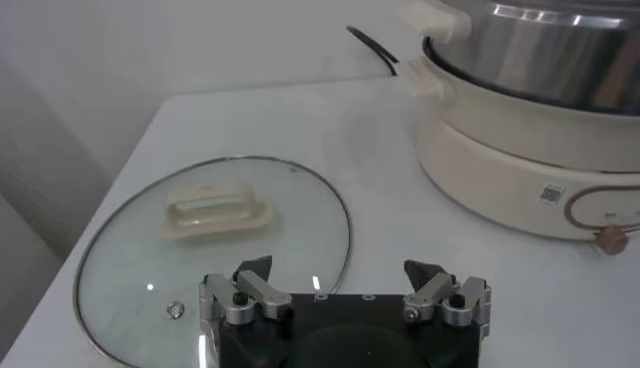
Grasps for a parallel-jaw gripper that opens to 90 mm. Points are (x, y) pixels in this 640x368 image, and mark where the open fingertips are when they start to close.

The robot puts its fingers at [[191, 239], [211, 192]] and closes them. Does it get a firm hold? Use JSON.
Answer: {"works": true}

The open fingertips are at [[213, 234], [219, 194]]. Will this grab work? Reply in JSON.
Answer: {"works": true}

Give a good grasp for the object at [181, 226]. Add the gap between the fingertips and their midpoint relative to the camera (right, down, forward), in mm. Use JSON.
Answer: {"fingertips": [[252, 234], [257, 189]], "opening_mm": 66, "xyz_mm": [-70, 26, 342]}

